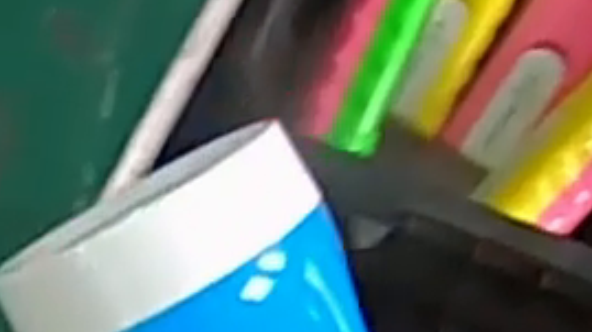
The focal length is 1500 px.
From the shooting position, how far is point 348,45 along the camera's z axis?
60.4 cm

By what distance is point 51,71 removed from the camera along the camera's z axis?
1.042ft

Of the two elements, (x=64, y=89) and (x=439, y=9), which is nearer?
(x=64, y=89)

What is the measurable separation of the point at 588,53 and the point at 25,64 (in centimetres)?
36.4

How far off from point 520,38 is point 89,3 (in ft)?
1.165

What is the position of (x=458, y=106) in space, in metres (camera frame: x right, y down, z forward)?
(0.070, -0.026, 0.646)

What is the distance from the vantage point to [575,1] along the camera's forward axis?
2.124ft

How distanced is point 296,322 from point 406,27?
1.240 ft

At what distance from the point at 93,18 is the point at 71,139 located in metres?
0.027

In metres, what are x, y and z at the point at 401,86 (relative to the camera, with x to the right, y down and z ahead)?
(0.045, -0.034, 0.637)

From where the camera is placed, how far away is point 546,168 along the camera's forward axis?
0.592 metres

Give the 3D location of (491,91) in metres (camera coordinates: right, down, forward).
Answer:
(0.084, -0.032, 0.643)

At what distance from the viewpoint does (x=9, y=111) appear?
0.316 m

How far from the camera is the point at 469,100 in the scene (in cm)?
64.6

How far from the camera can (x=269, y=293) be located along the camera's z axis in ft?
0.787

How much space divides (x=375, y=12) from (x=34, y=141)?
308 millimetres

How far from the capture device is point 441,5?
64.4 cm

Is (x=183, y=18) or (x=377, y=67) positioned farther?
(x=377, y=67)

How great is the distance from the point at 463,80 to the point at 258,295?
0.417m

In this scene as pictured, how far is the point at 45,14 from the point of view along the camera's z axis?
0.321 metres
